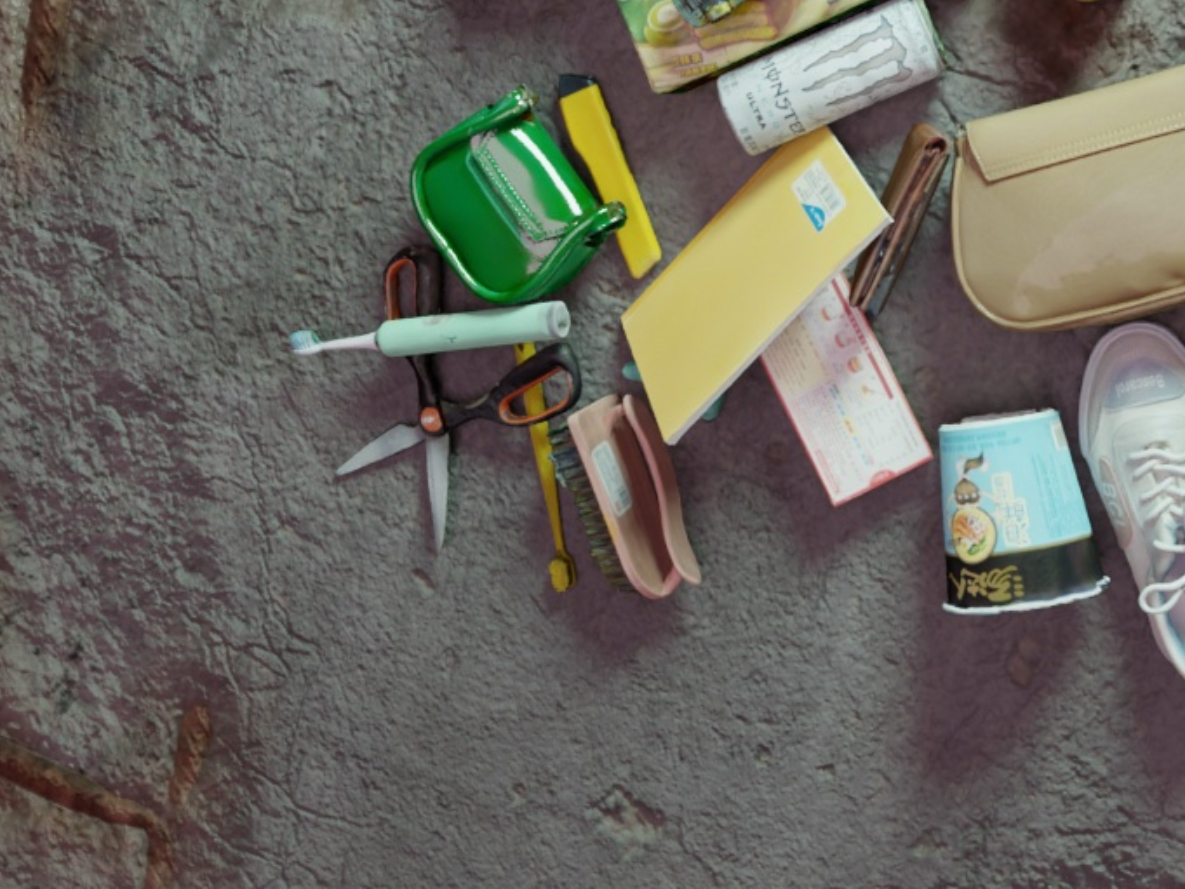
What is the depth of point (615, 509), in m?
1.089
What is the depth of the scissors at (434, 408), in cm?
116.0
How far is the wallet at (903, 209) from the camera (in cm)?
103.1
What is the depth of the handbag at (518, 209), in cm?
110.4
